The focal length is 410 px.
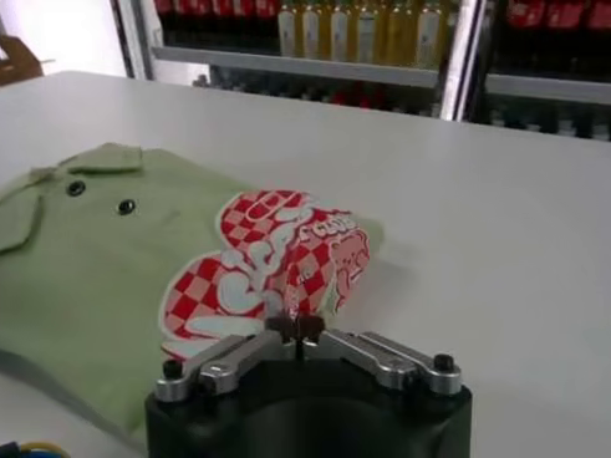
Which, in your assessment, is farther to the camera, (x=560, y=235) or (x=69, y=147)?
(x=69, y=147)

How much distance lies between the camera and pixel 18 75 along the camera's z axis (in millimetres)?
2242

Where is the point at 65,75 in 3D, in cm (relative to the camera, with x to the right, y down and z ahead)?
(-44.2, -28.2, 72.2)

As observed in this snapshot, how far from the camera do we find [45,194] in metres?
0.36

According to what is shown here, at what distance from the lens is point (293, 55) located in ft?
3.62

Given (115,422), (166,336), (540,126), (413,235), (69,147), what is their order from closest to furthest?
(115,422)
(166,336)
(413,235)
(69,147)
(540,126)

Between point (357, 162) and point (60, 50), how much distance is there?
8.570 ft

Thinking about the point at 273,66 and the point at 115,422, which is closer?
the point at 115,422

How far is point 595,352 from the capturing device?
0.751 ft

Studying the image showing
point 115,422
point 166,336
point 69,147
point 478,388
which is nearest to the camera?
point 115,422

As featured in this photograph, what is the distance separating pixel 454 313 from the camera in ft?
0.82

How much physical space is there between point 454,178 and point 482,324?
182 millimetres

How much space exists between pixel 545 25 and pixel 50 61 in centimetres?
261.5

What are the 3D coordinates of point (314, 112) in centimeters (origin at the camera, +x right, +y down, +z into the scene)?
(1.1, -15.3, 53.8)

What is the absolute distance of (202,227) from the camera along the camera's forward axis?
0.31 meters

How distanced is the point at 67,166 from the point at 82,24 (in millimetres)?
2260

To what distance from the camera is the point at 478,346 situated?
0.759ft

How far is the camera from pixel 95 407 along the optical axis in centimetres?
18.8

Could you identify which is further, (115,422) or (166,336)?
(166,336)

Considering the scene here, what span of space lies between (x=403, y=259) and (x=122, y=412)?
199 millimetres

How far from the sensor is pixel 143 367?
9.23 inches

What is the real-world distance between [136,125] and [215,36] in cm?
79.9

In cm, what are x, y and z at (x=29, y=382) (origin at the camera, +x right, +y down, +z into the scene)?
(-14.7, 8.1, 20.7)
